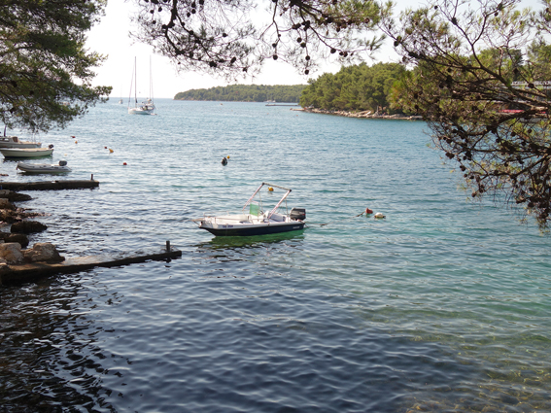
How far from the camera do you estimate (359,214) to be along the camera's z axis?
1167 inches

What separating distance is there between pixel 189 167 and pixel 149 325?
1386 inches

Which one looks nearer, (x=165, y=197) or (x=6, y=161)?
(x=165, y=197)

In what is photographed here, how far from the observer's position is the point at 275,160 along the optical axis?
5509 centimetres

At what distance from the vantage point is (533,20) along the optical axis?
28.1 ft

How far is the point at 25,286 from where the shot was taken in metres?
15.5

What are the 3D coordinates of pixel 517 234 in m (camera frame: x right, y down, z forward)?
(11.75, 1.36, 26.57)

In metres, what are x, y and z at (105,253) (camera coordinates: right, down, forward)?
(-6.38, 1.75, 19.29)

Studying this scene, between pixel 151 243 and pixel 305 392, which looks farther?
pixel 151 243

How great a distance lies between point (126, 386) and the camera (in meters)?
10.2

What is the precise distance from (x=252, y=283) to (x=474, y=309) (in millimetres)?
6805

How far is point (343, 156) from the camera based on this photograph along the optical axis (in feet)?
201

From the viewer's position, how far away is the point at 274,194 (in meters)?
36.4

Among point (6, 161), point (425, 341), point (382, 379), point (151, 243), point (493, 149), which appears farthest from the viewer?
point (6, 161)

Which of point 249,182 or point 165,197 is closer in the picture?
point 165,197

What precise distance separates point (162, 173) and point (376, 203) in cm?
1885

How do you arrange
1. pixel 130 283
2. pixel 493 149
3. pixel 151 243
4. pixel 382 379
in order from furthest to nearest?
pixel 151 243
pixel 130 283
pixel 382 379
pixel 493 149

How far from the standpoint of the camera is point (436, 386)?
1119cm

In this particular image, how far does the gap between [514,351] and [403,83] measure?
24.7 ft

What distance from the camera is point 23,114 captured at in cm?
1723

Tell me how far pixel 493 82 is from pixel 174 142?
68.9 metres

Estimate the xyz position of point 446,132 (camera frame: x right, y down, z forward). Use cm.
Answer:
(299, -130, 943)

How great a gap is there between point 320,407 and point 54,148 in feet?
188
